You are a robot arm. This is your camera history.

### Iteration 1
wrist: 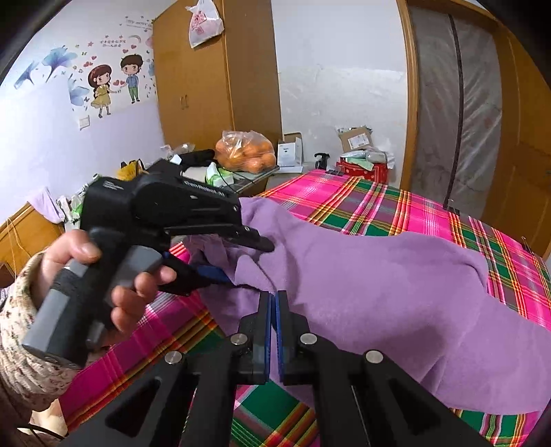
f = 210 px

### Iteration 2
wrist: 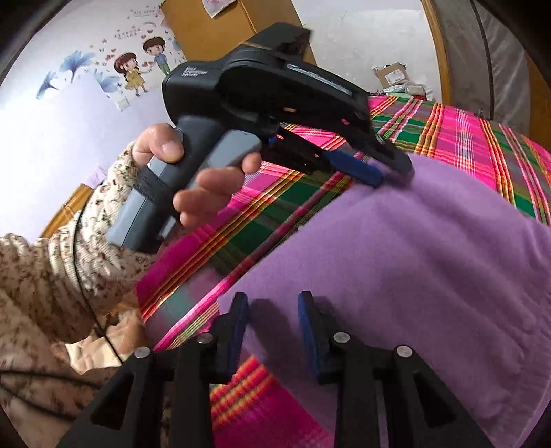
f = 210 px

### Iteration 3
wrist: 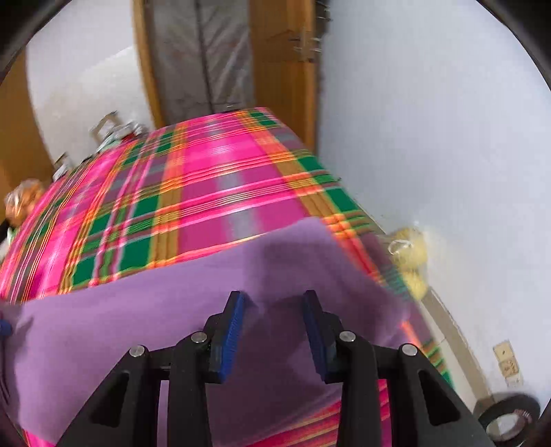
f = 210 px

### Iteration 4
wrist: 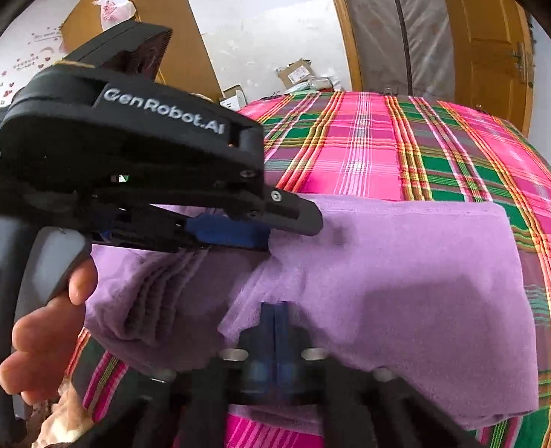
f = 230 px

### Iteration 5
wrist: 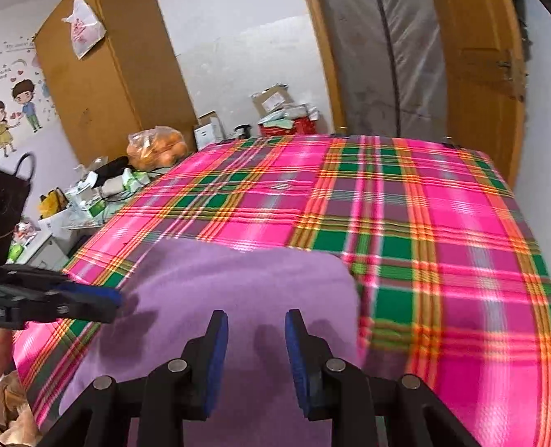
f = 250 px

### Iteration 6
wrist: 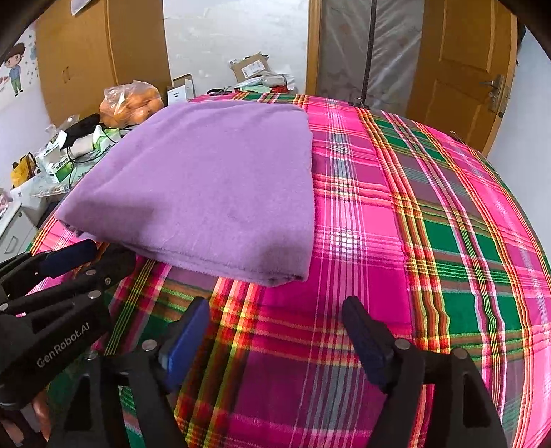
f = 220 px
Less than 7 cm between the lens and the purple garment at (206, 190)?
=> no
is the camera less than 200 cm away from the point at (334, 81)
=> yes
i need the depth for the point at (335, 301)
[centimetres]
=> 12 cm
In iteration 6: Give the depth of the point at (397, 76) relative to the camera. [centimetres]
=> 121 cm
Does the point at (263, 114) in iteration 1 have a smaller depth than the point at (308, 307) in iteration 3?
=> no
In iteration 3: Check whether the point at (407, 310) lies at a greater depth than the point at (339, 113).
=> no
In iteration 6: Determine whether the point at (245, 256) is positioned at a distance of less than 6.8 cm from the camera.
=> no
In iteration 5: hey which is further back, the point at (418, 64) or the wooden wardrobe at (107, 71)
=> the point at (418, 64)
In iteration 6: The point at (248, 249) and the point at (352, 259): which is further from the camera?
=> the point at (352, 259)
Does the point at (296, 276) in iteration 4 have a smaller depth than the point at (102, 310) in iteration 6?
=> no
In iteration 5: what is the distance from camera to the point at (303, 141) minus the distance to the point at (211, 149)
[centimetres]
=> -12 cm
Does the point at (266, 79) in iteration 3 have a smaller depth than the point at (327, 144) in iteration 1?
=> yes
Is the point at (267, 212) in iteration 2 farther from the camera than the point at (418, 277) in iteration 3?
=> no
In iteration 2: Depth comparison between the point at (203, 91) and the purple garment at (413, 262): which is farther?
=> the purple garment at (413, 262)
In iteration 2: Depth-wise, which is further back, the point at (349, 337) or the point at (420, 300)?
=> the point at (420, 300)
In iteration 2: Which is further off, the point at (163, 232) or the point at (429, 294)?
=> the point at (163, 232)
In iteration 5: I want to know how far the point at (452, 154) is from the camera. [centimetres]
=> 40 cm
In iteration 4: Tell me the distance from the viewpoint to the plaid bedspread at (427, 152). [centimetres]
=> 24 cm
